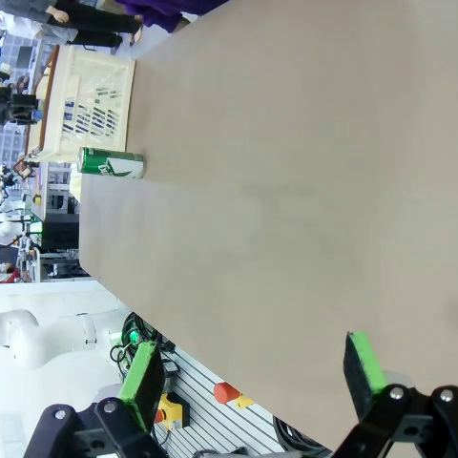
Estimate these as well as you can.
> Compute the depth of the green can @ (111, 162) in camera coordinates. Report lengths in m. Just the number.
0.602
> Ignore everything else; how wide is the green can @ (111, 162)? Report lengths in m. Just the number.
0.046
